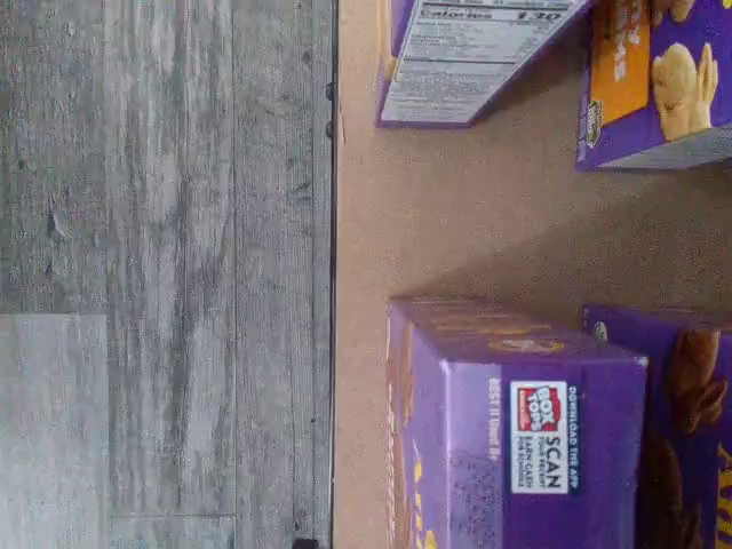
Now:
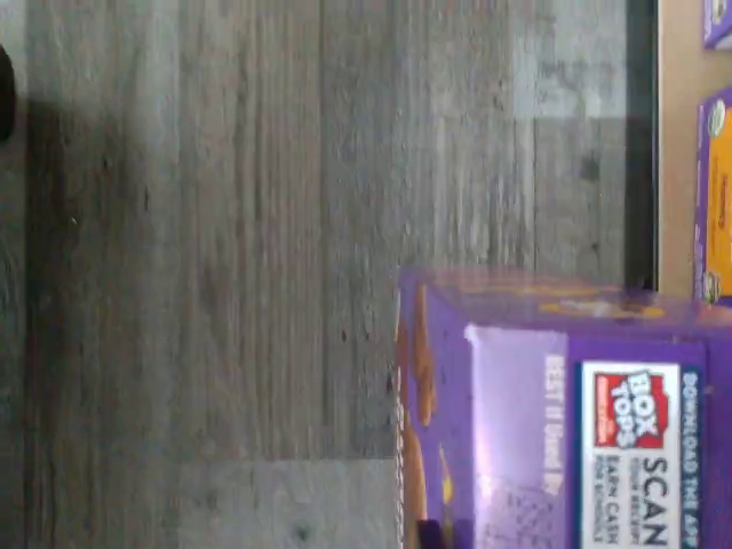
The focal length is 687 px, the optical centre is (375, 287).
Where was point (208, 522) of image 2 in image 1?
out of view
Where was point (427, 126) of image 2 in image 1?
out of view
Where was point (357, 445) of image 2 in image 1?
[12, 297]
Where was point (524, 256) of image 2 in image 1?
[219, 66]
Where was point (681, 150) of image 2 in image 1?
out of view
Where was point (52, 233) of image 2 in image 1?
out of view
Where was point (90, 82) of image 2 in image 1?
out of view
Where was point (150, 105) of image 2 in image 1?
out of view
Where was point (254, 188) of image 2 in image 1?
out of view
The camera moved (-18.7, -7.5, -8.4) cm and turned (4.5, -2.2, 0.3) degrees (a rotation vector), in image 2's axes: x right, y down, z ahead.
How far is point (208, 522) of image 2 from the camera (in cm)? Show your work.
In image 1: out of view, so can't triangulate
Depth ≈ 50.2 cm
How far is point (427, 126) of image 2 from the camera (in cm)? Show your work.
In image 1: out of view, so can't triangulate
Depth ≈ 50.8 cm
